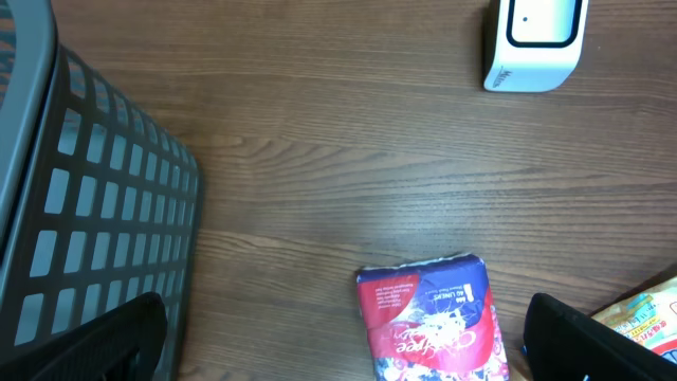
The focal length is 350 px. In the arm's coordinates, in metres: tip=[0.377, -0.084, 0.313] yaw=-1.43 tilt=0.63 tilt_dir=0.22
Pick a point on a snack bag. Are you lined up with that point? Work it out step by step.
Snack bag: at (426, 301)
Spot straight below the gripper: (353, 266)
Offset right in the picture ≈ 0.074 m
Offset up in the picture ≈ -0.031 m
Picture right, in the arm's axes = (cos(yaw), sin(yaw)) = (cos(-1.43), sin(-1.43)) = (0.140, -0.990)
Picture up, in the arm's axes = (-sin(yaw), cos(yaw)) = (0.990, 0.140)
Move = offset right * picture right + offset up * picture up = 0.074 * (0.140, -0.990) + (-0.031) * (0.990, 0.140) = (-0.020, -0.078) m
New position = tip + move = (0.377, -0.084) + (-0.020, -0.078) = (0.357, -0.162) m
Length of the move = sqrt((-0.020)^2 + (-0.078)^2) = 0.081 m
Lined up (within 0.02 m)? 0.081 >= 0.02, so no
